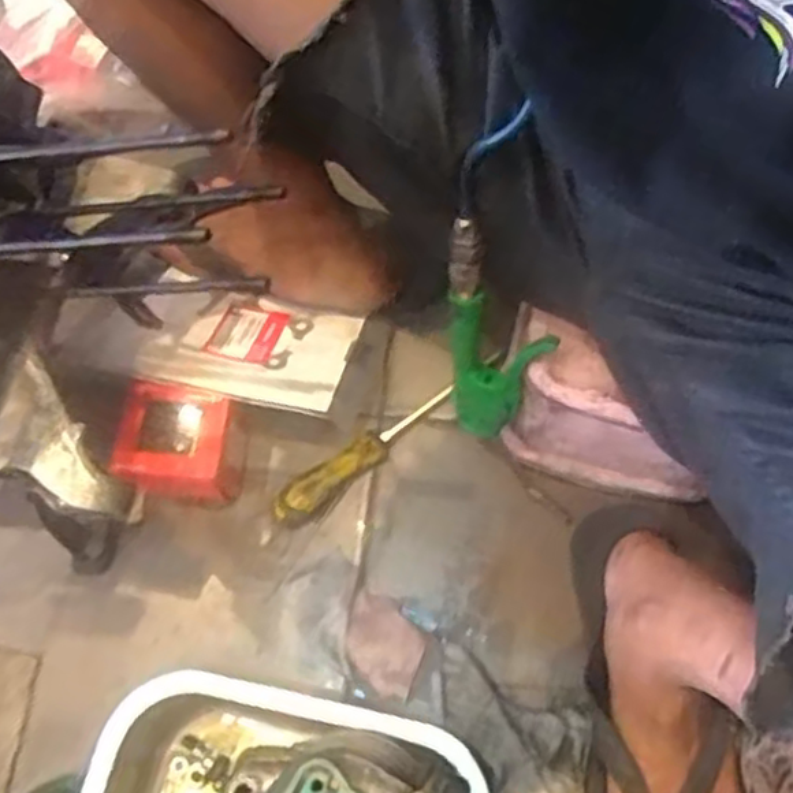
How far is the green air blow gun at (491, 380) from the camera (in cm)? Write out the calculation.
Endpoints: (472, 221), (472, 435)
Real span ~ 15.9 cm
Apparent span = 435 - 221 = 214 px
Focal length ~ 850 px
Distance = focal length * real span / apparent span = 850 * 15.9 / 214 = 63.2 cm
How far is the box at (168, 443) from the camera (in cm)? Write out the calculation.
Endpoints: (113, 440), (244, 470)
Real span ~ 10.9 cm
Apparent span = sqrt((244 - 113)**2 + (470 - 440)**2) = 134 px
Distance = focal length * real span / apparent span = 850 * 10.9 / 134 = 69.1 cm
